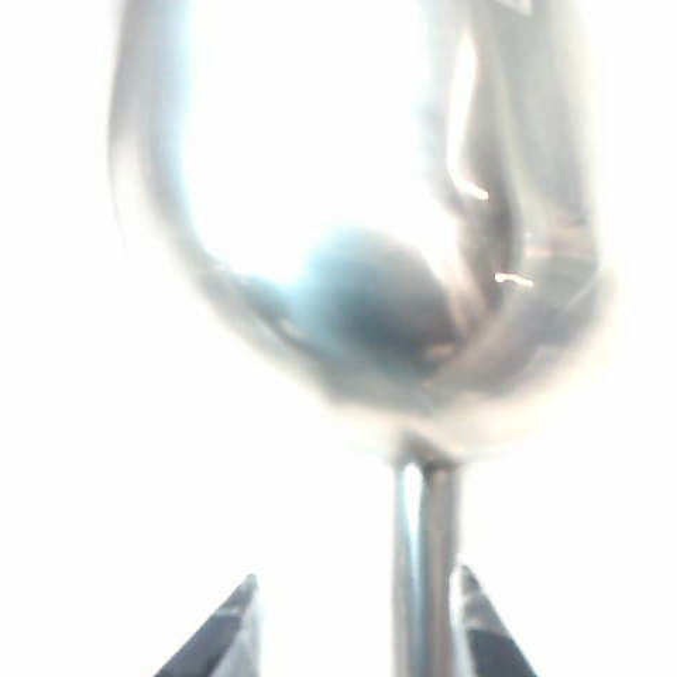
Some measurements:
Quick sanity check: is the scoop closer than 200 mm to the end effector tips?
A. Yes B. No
A. Yes
